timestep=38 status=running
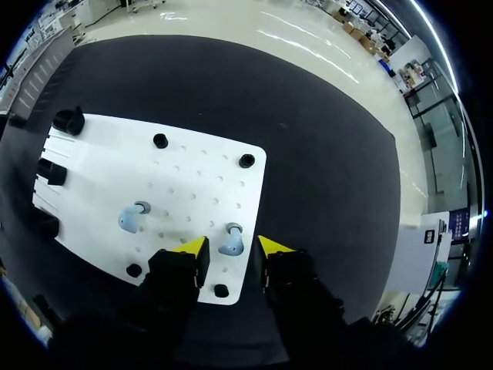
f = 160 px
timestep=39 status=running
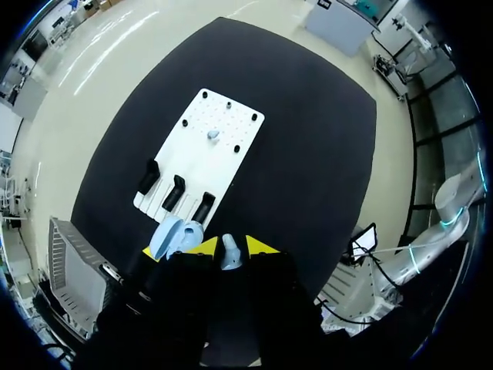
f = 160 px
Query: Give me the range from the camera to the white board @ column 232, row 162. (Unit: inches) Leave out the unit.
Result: 12.2
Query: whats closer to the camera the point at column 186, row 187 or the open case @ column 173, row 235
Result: open case @ column 173, row 235
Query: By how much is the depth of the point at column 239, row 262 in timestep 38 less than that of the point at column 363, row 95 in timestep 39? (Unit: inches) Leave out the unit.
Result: 9.6
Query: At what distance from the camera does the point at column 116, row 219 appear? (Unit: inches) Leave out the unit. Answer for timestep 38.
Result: 4.6
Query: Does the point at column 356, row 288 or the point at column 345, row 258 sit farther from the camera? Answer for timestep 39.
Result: point at column 345, row 258
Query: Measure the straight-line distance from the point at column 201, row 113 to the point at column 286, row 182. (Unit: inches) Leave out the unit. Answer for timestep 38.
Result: 4.4
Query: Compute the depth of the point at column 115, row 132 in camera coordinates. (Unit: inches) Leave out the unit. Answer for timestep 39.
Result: 12.1
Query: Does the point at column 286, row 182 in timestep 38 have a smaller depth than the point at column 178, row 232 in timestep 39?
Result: No
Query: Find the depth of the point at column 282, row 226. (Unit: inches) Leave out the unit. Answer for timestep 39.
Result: 11.9
